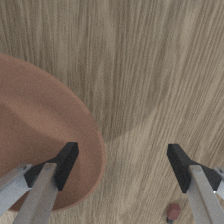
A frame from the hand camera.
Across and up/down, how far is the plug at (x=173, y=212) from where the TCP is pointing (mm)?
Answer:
Aligning the claw with the plug at (x=173, y=212) in the gripper's own frame takes 72 mm to the right and 143 mm down.
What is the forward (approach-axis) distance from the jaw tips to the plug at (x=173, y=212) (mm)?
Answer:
To be level with the plug at (x=173, y=212), the gripper must still advance 36 mm.
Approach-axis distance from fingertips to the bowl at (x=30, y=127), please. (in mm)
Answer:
The remaining forward travel before the fingers are even with the bowl at (x=30, y=127) is 45 mm.
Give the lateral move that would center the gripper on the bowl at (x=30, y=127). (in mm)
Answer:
I need to move sideways to line up with the bowl at (x=30, y=127), and the move is 102 mm to the left.
